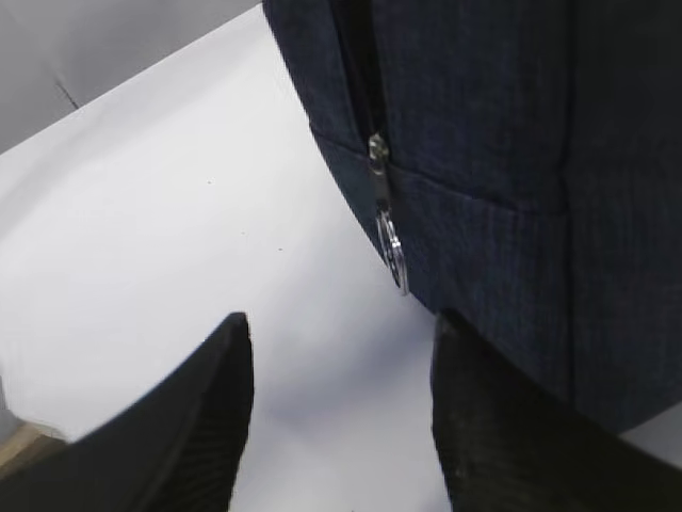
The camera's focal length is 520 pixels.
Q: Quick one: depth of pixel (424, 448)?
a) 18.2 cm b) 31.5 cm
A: a
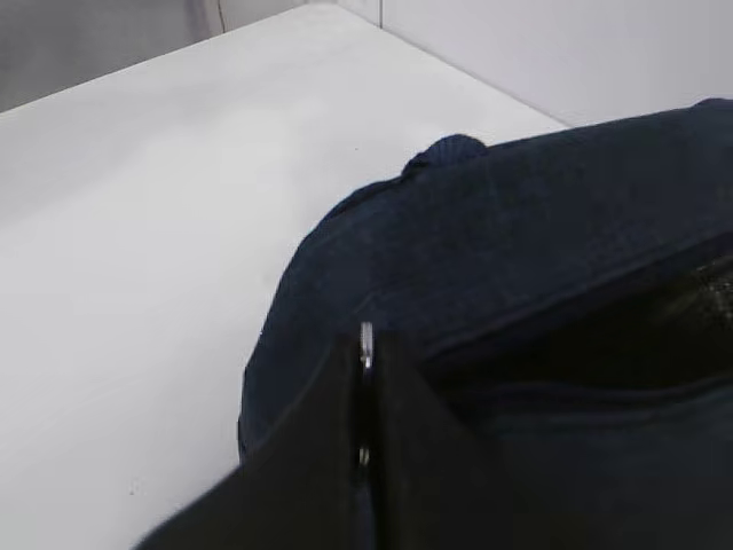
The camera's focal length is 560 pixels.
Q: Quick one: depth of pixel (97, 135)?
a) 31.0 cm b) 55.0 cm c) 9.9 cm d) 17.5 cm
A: b
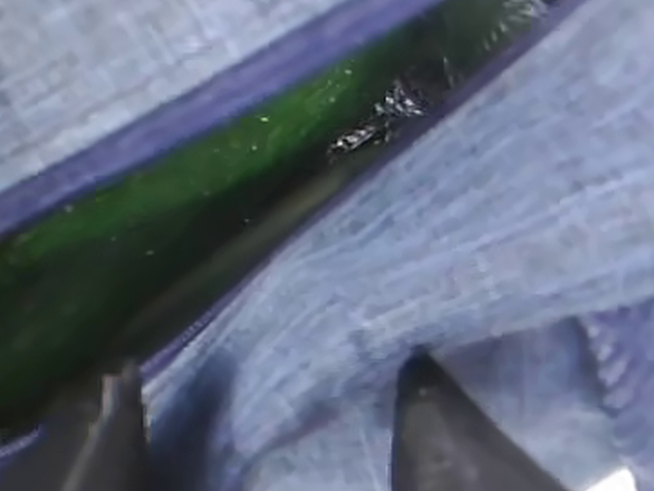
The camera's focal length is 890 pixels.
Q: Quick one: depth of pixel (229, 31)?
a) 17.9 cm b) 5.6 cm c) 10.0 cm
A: c
